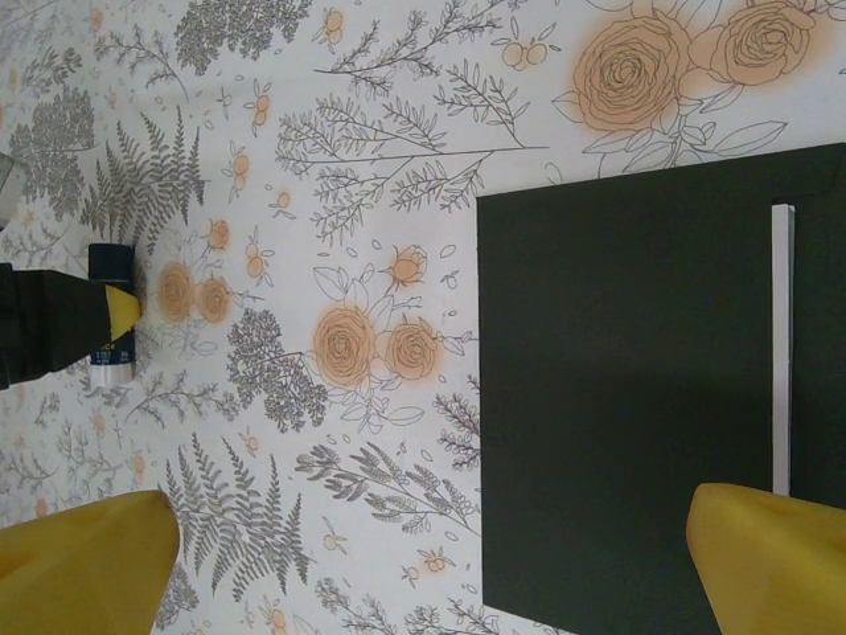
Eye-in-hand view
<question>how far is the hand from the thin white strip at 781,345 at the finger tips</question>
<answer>133mm</answer>
